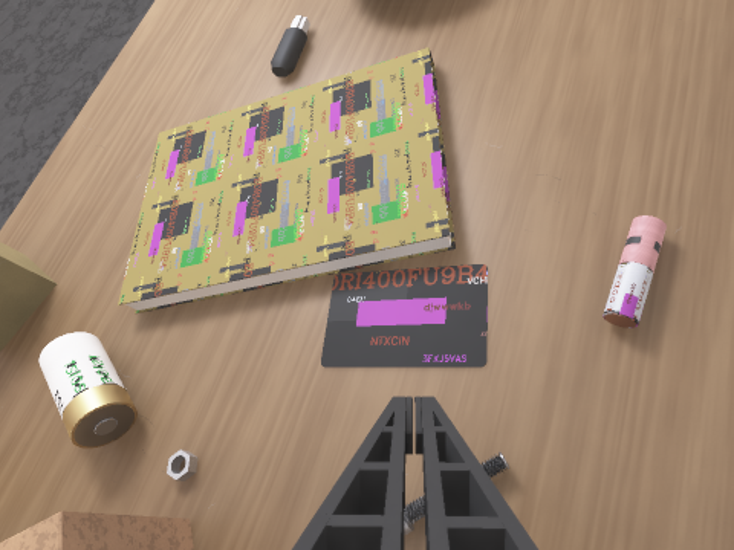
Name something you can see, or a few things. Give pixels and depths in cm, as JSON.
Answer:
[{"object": "nut", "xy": [176, 465], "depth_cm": 26.8}, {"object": "book", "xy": [295, 188], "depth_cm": 30.9}, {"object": "plug", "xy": [291, 48], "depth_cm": 38.0}, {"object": "card", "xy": [409, 318], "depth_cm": 25.9}, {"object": "battery", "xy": [635, 272], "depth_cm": 21.4}]

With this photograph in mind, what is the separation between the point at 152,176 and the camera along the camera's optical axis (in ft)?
1.203

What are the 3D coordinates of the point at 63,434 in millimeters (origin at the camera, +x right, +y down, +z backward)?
(-180, 95, -309)

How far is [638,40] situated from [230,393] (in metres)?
0.303

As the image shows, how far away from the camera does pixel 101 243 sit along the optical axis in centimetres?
37.7

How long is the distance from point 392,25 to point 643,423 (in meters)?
0.310

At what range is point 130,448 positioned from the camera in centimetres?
28.7

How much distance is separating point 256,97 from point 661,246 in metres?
0.299

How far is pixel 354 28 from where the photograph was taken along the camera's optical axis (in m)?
0.385

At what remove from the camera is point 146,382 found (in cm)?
30.4

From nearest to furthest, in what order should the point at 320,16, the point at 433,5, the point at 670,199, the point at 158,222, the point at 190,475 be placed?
the point at 670,199 → the point at 190,475 → the point at 158,222 → the point at 433,5 → the point at 320,16

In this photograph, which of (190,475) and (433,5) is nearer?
(190,475)

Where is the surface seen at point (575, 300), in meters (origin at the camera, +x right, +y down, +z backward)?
(0.097, 0.012, -0.232)

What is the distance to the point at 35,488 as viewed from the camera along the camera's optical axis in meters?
0.298

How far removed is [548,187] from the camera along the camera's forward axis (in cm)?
26.4

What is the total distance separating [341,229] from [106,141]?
0.272 meters

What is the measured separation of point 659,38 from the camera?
0.280 m

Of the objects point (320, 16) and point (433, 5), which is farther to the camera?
point (320, 16)
